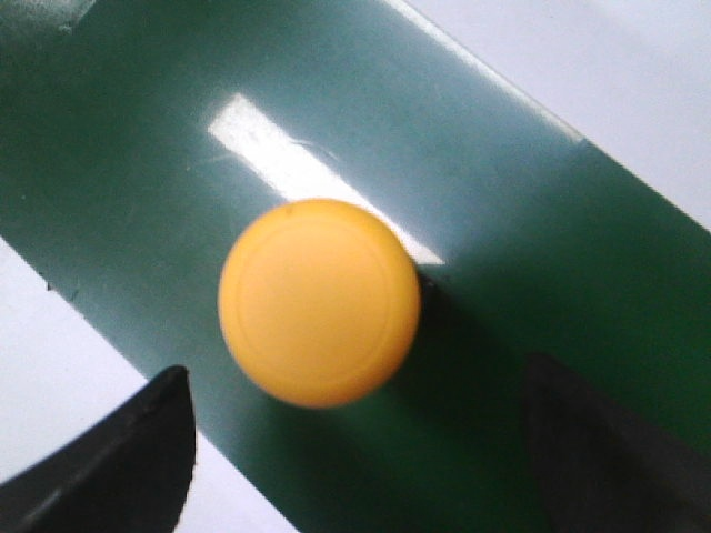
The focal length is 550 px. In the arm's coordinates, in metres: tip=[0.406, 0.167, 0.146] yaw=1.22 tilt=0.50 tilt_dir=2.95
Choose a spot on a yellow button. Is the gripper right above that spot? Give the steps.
Yellow button: pixel (319, 300)
Where the gripper would land: (366, 403)
Error right in the picture ≈ -0.007 m
Error up in the picture ≈ 0.021 m
Picture right, in the arm's axes = (cos(yaw), sin(yaw)) = (cos(1.22), sin(1.22)) = (0.344, 0.939)
Picture up, in the arm's axes = (-sin(yaw), cos(yaw)) = (-0.939, 0.344)
Move = error right × picture right + error up × picture up = -0.007 × (0.344, 0.939) + 0.021 × (-0.939, 0.344) = (-0.022, 0.001) m
New position = tip + move = (0.406, 0.167) + (-0.022, 0.001) = (0.384, 0.168) m
Distance to move = √((-0.022)² + 0.001²) = 0.022 m
Lined up (within 0.02 m)? 0.022 ≥ 0.02, so no
